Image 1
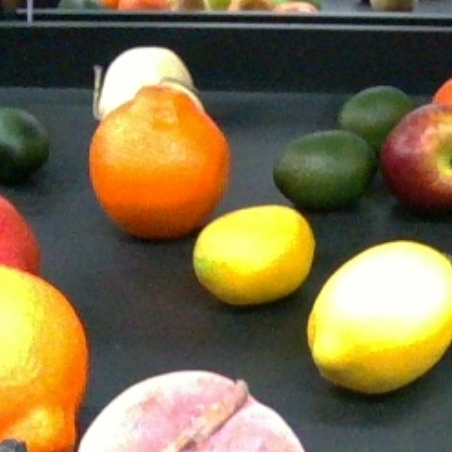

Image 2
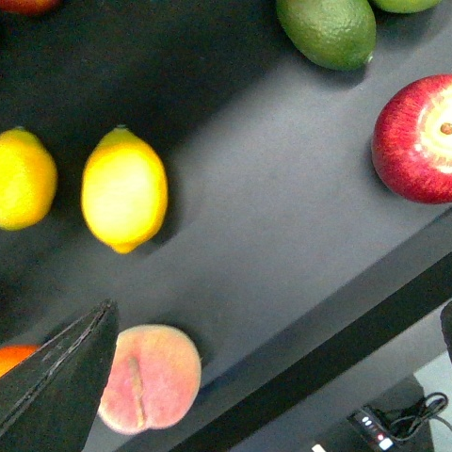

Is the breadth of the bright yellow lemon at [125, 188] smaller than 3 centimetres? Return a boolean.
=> false
